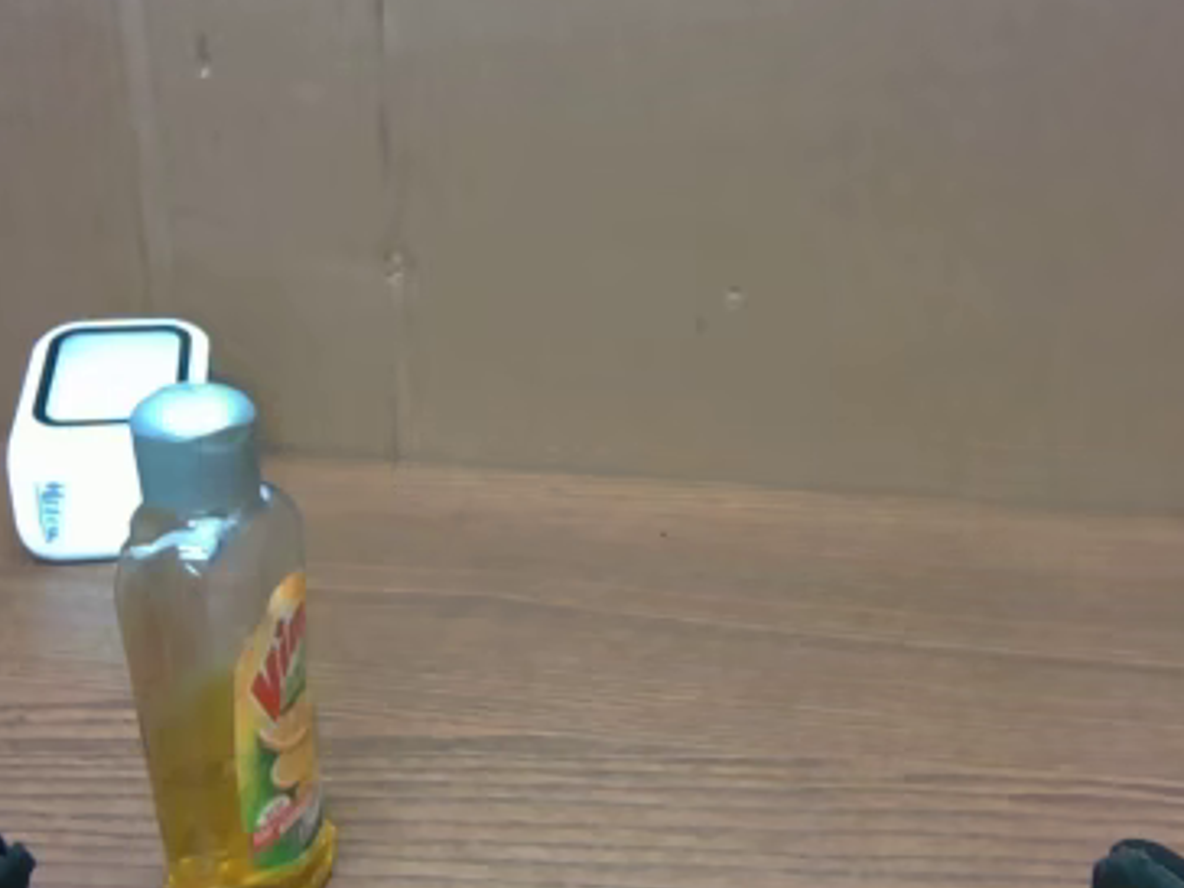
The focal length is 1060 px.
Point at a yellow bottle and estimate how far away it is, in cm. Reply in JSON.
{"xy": [213, 554], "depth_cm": 27.1}
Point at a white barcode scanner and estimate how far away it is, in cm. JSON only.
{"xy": [105, 362], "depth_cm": 54.7}
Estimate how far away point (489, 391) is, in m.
0.63
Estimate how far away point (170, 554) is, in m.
0.27
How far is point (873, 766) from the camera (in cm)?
40.2
